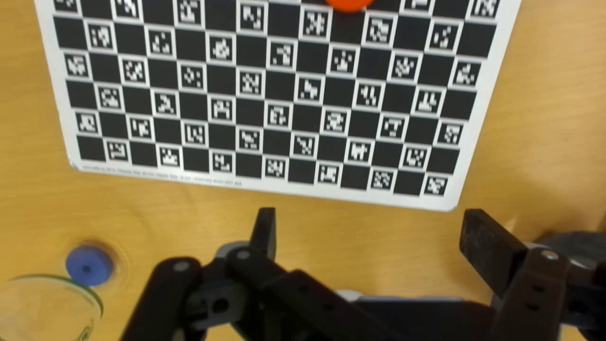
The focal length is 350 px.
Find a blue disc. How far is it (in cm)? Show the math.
Pixel: (89, 264)
Opposite edges: (68, 254), (110, 276)
Size in the image = √((110 - 68)² + (276 - 254)²) = 47 px
Physical size ≈ 3.9 cm
Depth = focal length · physical size / size in the image = 350 · 3.9 / 47 = 29.0 cm
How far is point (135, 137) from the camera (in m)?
0.26
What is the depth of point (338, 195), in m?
0.27
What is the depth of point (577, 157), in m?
0.25
